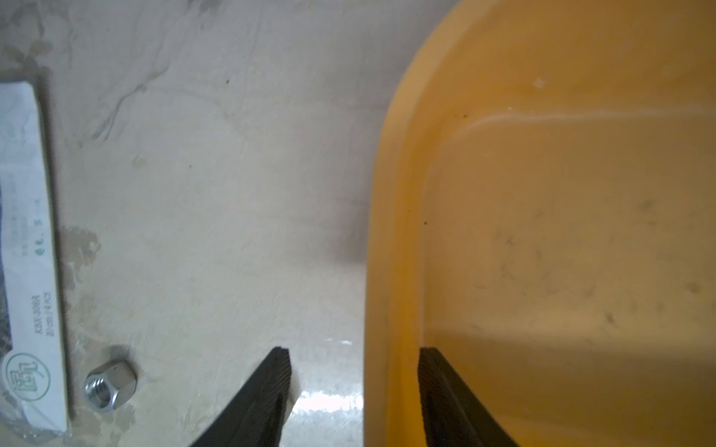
- From where this photo was taken, how far away is the surface at (483, 391)?
(1) 0.064 metres
(2) 0.115 metres
- 2
- Judge whether the surface at (225, 376) lies more than 0.3 metres away from the camera.
(1) No
(2) Yes
- 1
- Is the surface at (64, 380) farther from the camera than the surface at (307, 286), or is it the other way around?
(1) the surface at (307, 286)
(2) the surface at (64, 380)
- 2
- Give me the depth of the surface at (530, 164).
(1) 0.112 metres
(2) 0.073 metres
(3) 0.171 metres
(4) 0.261 metres
- 1
